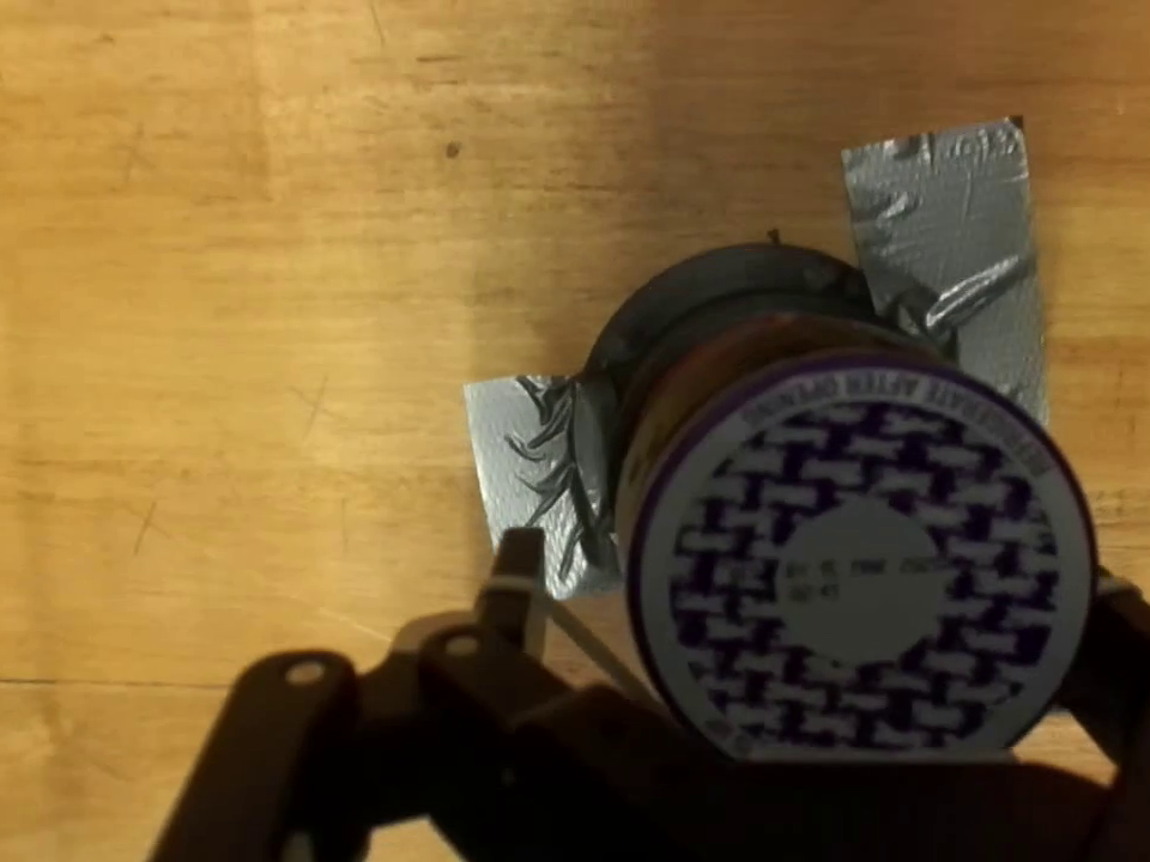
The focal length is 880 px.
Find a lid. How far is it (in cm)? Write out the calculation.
Position in the image: (864, 540)
Edge pixels: (628, 554), (1094, 554)
Size in pixels = 1094 - 628 = 466 px
Physical size ~ 6.4 cm
Depth = focal length * physical size / size in pixels = 880 * 6.4 / 466 = 12.1 cm
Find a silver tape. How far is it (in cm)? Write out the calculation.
Position in the image: (938, 193)
Edge pixels: (872, 292), (1036, 269)
Size in pixels = sqrt((1036 - 872)**2 + (292 - 269)**2) = 166 px
Physical size ~ 4.5 cm
Depth = focal length * physical size / size in pixels = 880 * 4.5 / 166 = 23.9 cm
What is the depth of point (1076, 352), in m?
0.247
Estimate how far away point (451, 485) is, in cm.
26.2
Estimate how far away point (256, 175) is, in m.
0.247
